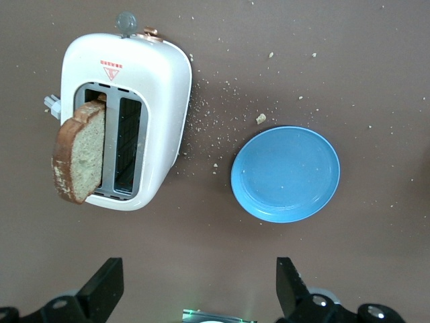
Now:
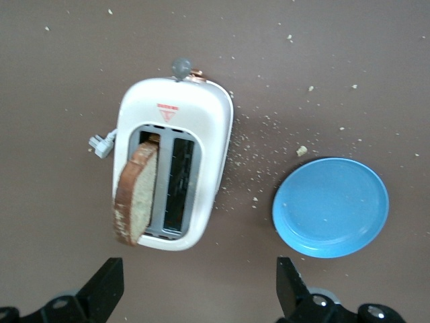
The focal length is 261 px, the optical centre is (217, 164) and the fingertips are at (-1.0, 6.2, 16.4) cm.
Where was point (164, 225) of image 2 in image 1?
[116, 186]
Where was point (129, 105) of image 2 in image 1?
[71, 61]
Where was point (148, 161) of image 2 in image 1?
[91, 120]
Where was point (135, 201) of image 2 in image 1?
[77, 158]
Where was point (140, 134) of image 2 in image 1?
[85, 92]
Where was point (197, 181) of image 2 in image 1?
[145, 142]
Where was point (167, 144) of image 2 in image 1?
[114, 103]
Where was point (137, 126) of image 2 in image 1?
[81, 84]
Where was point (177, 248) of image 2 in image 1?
[129, 208]
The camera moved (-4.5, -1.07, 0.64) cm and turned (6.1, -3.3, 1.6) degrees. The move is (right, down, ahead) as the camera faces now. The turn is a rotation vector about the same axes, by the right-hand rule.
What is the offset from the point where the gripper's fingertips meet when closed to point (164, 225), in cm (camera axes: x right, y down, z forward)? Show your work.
Same point in image 1: (116, 186)
Lens distortion: small
Corrected for the turn = (116, 186) rotated by (-6.1, 3.3, -1.6) degrees = (133, 216)
Disparity in x = 133 - 164 = -31 px
Pixels from centre = 133 - 217 = -84 px
Depth = (focal length · move right - pixels from centre · move ahead) / disparity = (261 · (-4.5) - (-84) · 0.64) / (-31) = (-1174.5 - (-53.76)) / (-31) = -1120.74 / (-31) = 36.2 cm
Right of the camera = (x - centre x) · depth / focal length = (164 - 217) · 36.2 / 261 = -7.4 cm
Down from the camera = (y - centre y) · depth / focal length = (225 - 164) · 36.2 / 261 = 8.5 cm
From the fingertips = (right, down, depth) - fingertips = (-7.4, 8.5, 36.2) - (-1.0, 6.2, 16.4) = (-6.4, 2.3, 19.8) cm
Is that point where the fingertips would close? no
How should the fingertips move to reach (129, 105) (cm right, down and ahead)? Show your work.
Same point in image 1: (71, 61)
Lens distortion: small
Corrected for the turn = (71, 61) rotated by (-6.1, 3.3, -1.6) degrees = (92, 98)
Disparity in x = 92 - 129 = -37 px
Pixels from centre = 92 - 217 = -125 px
Depth = (focal length · move right - pixels from centre · move ahead) / disparity = (261 · (-4.5) - (-125) · 0.64) / (-37) = (-1174.5 - (-80)) / (-37) = -1094.5 / (-37) = 29.6 cm
Right of the camera = (x - centre x) · depth / focal length = (129 - 217) · 29.6 / 261 = -10.0 cm
Down from the camera = (y - centre y) · depth / focal length = (105 - 164) · 29.6 / 261 = -6.7 cm
From the fingertips = (right, down, depth) - fingertips = (-10.0, -6.7, 29.6) - (-1.0, 6.2, 16.4) = (-9.0, -12.9, 13.2) cm
Is that point where the fingertips would close? no
